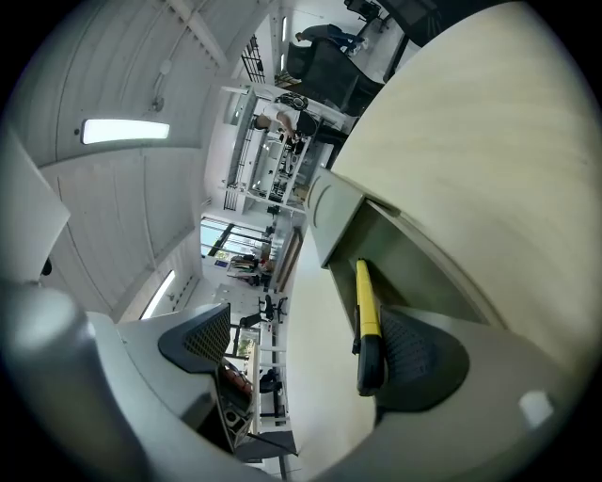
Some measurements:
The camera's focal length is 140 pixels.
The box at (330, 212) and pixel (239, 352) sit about 431.7 cm from each other.
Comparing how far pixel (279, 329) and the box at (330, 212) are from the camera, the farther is pixel (279, 329).
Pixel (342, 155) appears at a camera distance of 36.5 cm.
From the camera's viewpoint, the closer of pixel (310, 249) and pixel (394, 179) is pixel (394, 179).
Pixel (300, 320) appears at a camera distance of 37.3 cm.
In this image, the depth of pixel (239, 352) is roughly 282.8 cm.
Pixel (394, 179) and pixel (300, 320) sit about 40.7 cm from each other.
